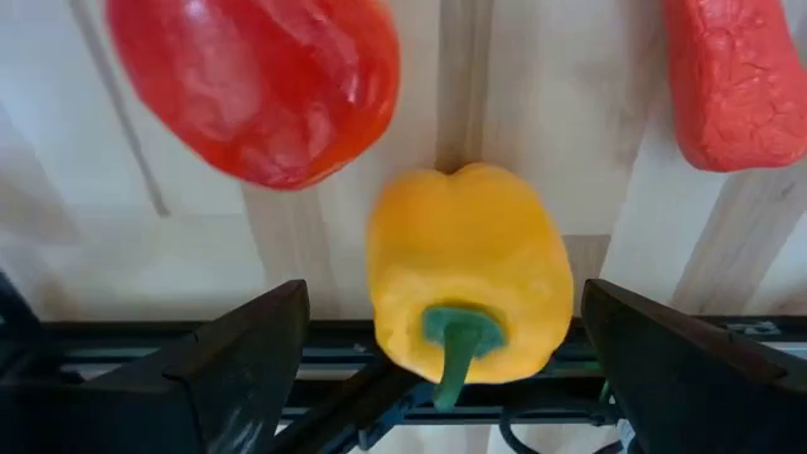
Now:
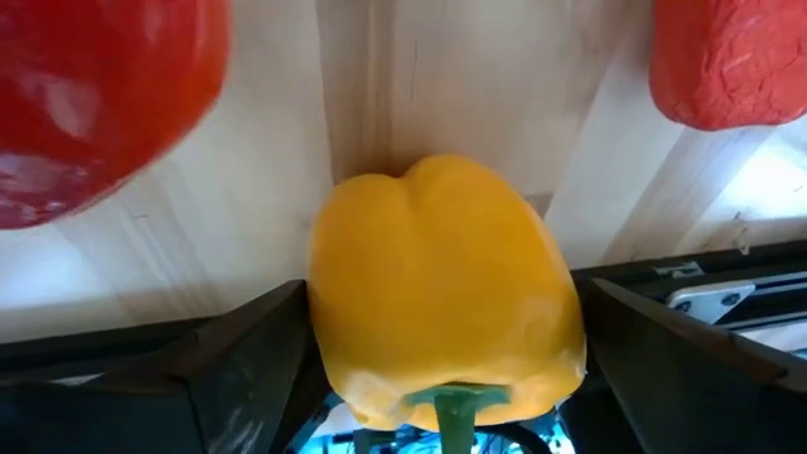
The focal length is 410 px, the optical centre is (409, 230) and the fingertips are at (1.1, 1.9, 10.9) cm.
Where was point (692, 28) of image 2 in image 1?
[692, 97]
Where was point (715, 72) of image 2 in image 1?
[712, 126]
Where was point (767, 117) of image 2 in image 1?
[767, 161]
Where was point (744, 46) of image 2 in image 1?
[728, 108]
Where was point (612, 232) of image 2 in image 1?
[674, 282]
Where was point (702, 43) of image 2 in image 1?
[698, 107]
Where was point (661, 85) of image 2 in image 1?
[680, 140]
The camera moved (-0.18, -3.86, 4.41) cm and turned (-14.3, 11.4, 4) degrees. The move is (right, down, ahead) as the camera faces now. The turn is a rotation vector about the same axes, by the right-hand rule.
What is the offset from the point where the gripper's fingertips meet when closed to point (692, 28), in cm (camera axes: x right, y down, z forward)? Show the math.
Match in image 1: (692, 97)
Lens distortion: small
Corrected for the turn = (692, 97) rotated by (14.3, -11.4, -4) degrees = (597, -23)
Shift in x = 597 − 692 = -95 px
Pixels from centre = 597 − 409 = 188 px
Depth = (focal length × move right − pixels from centre × move ahead) ÷ shift = (410 × (-0.18) − 188 × 4.41) ÷ (-95) = (-73.8 − 829.08) ÷ (-95) = -902.88 ÷ (-95) = 9.5 cm
Right of the camera ≈ 6.7 cm
Down from the camera ≈ -4.8 cm
From the fingertips = (right, down, depth) − fingertips = (6.7, -4.8, 9.5) − (1.1, 1.9, 10.9) = (5.6, -6.7, -1.4) cm
Is that point where the fingertips would close? no
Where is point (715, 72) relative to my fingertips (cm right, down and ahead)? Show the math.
Match in image 1: (712, 126)
Lens distortion: small
Corrected for the turn = (712, 126) rotated by (14.3, -11.4, -4) degrees = (612, 9)
Shift in x = 612 − 715 = -103 px
Pixels from centre = 612 − 409 = 203 px
Depth = (focal length × move right − pixels from centre × move ahead) ÷ shift = (410 × (-0.18) − 203 × 4.41) ÷ (-103) = (-73.8 − 895.23) ÷ (-103) = -969.03 ÷ (-103) = 9.4 cm
Right of the camera = (x − centre x) × depth ÷ focal length = (715 − 409) × 9.4 ÷ 410 = 7.0 cm
Down from the camera = (y − centre y) × depth ÷ focal length = (72 − 230) × 9.4 ÷ 410 = -3.6 cm
From the fingertips = (right, down, depth) − fingertips = (7.0, -3.6, 9.4) − (1.1, 1.9, 10.9) = (5.9, -5.5, -1.5) cm
Is that point where the fingertips would close? no
